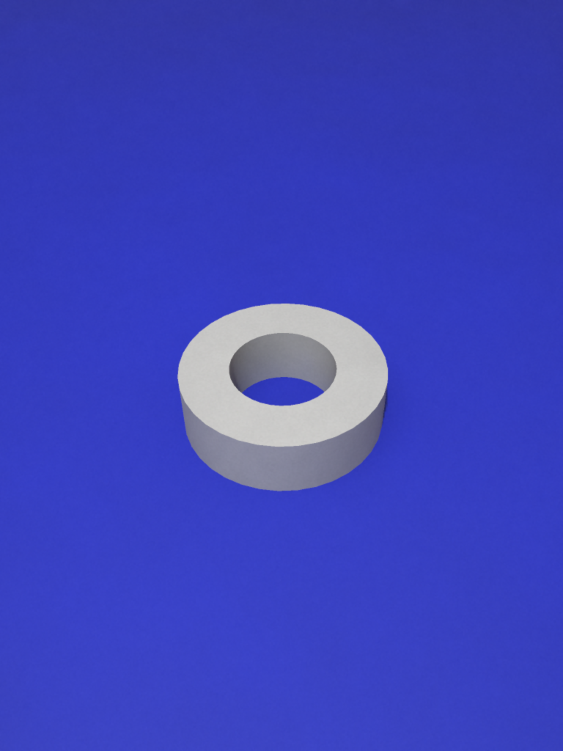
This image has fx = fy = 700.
Estimate how far from the lens the surface at <217, 418> is.
7.5 inches
Estimate how far from the lens the surface at <226, 376> is.
8.0 inches
Estimate how far from the lens the surface at <358, 20> is.
20.0 inches
Estimate how far from the lens the surface at <271, 450> is.
7.3 inches
Estimate how far from the lens the surface at <113, 29> is.
19.6 inches
Estimate how far from the lens the surface at <115, 719> is.
6.0 inches
Tell me if the surface at <165, 532> is nearer to the camera than 20 inches.
yep
